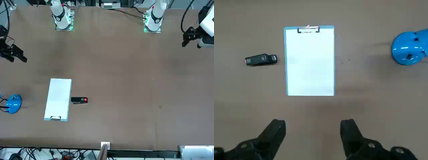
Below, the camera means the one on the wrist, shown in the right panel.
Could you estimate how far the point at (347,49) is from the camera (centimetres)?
55.8
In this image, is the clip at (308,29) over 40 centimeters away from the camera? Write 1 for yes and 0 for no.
1
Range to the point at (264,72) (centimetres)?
59.9
